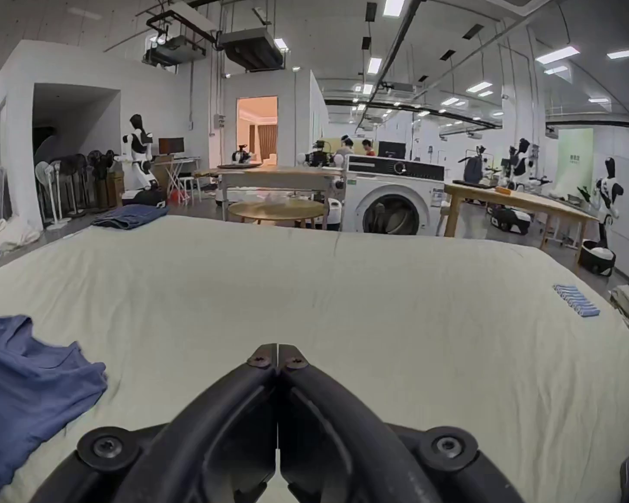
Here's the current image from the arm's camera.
[request] Does the spot at (171, 211) lie farther from the camera than the spot at (296, 65)? Answer yes or no.
[reply] no
[request] Does the spot at (235, 137) lie farther from the camera than the spot at (273, 214)? Answer yes or no.
[reply] yes
[request] Does the spot at (187, 268) lie farther from the camera than the spot at (293, 132)? Answer yes or no.
[reply] no
[request] Measure the straight-line distance from the spot at (327, 294) to the spot at (273, 214). [cm] No need to be exact. Digits only.
[reply] 126
[request] what depth is the spot at (327, 294) at
[cm] No need to be exact. Digits only.
[reply] 52
[request] How far is the spot at (171, 211) from the spot at (235, 137) in cm? No need to be exact. Digits only.
[reply] 354
